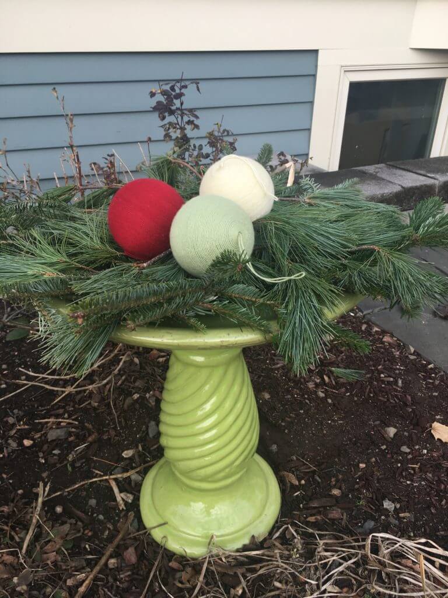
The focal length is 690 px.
I need to know which is nearer the camera, the red yarn ball ornament at [143, 217] or the surface at [399, 466].
The red yarn ball ornament at [143, 217].
The surface at [90, 247] vs the surface at [318, 508], which is nearer the lens?
The surface at [90, 247].
Give me the depth of the green twine loop at [264, 278].
About 119 cm.
How far is the yarn wrapped ball at [209, 232] from me, looking through this camera?
About 118 cm.
What's the straight distance from the surface at [156, 275] over to the yarn wrapped ball at [209, 232]?
About 14 cm.
